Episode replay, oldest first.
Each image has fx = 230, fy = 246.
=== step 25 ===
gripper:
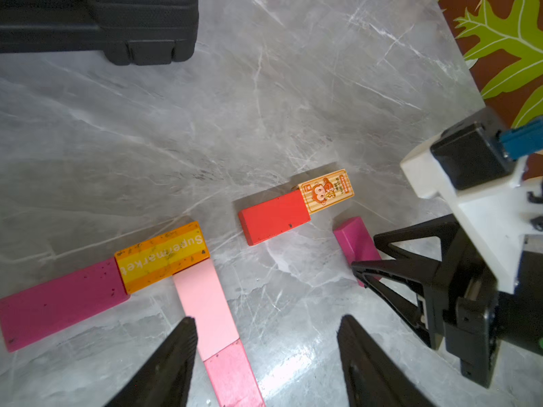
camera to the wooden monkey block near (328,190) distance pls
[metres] 0.225 m
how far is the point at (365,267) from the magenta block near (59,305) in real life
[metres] 0.223 m
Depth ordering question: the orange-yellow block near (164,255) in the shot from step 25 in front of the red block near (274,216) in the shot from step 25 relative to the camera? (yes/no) yes
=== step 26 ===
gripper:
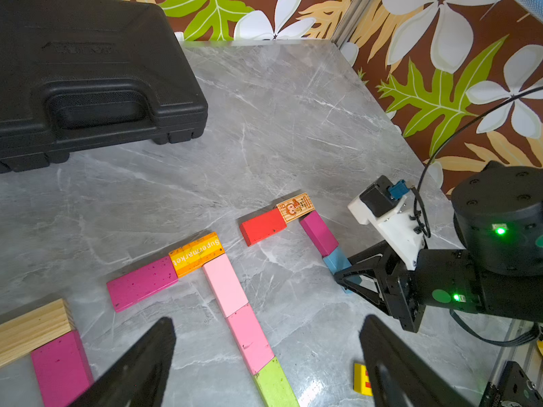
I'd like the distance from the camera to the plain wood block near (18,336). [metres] 0.183 m
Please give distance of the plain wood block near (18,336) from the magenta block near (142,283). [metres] 0.093 m
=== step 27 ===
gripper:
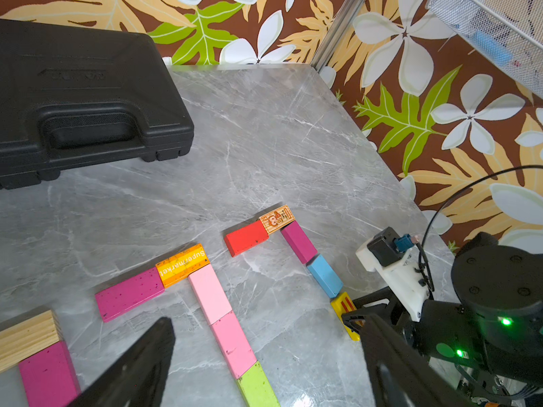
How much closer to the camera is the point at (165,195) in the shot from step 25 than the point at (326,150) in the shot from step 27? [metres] 0.339 m
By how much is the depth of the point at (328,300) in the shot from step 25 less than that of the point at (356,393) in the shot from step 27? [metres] 0.093 m
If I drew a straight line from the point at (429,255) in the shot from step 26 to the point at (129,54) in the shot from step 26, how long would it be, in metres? 0.406 m
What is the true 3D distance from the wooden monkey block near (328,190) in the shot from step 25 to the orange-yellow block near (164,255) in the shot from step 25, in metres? 0.154 m
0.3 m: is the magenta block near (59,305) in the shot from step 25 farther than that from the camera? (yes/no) no
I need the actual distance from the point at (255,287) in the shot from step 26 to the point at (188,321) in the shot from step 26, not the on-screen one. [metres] 0.083 m
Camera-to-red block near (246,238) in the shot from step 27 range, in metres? 0.328 m
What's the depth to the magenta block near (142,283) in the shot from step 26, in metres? 0.230 m
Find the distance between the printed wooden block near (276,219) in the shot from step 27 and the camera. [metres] 0.364 m
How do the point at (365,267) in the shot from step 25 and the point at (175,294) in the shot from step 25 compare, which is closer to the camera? the point at (175,294) in the shot from step 25
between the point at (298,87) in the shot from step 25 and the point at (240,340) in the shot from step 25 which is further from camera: the point at (298,87) in the shot from step 25
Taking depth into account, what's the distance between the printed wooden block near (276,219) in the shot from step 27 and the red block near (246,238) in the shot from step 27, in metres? 0.062 m
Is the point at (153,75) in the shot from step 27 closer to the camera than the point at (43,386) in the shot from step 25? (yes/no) no
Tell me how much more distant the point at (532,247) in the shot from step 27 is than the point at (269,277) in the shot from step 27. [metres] 0.153 m
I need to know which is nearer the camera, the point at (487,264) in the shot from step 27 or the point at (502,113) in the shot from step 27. the point at (487,264) in the shot from step 27
